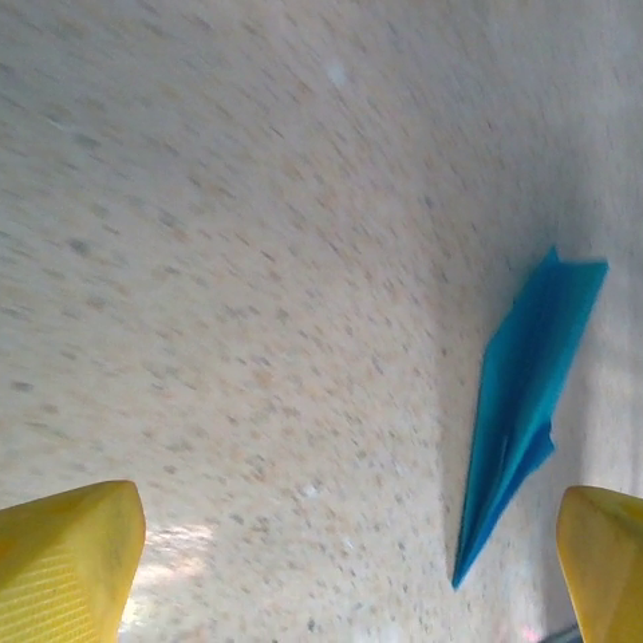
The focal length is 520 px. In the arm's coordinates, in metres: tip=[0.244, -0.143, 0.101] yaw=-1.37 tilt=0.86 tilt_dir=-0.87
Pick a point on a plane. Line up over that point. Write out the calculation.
Plane: at (523, 401)
Where the gripper would land: (135, 412)
Error right in the picture ≈ 0.214 m
Error up in the picture ≈ -0.032 m, after correcting for the viewing angle (in raw pixels, the point is above the landing spot)
Picture right, in the arm's axes = (cos(yaw), sin(yaw)) = (cos(-1.37), sin(-1.37)) = (0.199, -0.980)
Picture up, in the arm's axes = (-sin(yaw), cos(yaw)) = (0.980, 0.199)
Move = error right × picture right + error up × picture up = 0.214 × (0.199, -0.980) + (-0.032) × (0.980, 0.199) = (0.011, -0.216) m
Target = tip + move = (0.244, -0.143) + (0.011, -0.216) = (0.255, -0.359) m
Distance to move = √(0.011² + (-0.216)²) = 0.216 m
Lined up to begin with (within 0.02 m)? 0.216 ≥ 0.02, so no
